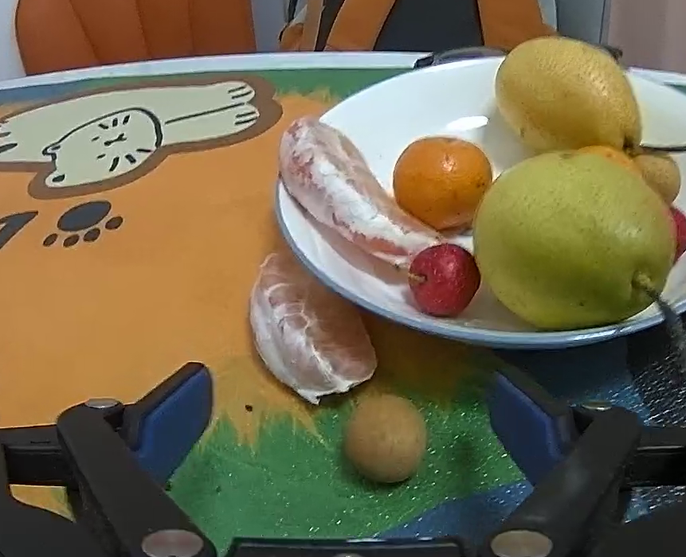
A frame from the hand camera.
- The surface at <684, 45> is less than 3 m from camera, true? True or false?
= true
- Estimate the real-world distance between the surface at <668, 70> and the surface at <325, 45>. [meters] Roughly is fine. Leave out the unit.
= 1.06
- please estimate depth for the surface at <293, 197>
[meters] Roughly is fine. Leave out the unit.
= 0.24
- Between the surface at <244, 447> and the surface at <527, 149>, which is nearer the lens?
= surface at <244, 447>
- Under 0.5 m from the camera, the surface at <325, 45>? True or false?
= false
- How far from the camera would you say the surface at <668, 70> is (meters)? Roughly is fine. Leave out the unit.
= 1.26
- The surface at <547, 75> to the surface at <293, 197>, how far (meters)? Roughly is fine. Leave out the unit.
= 0.13
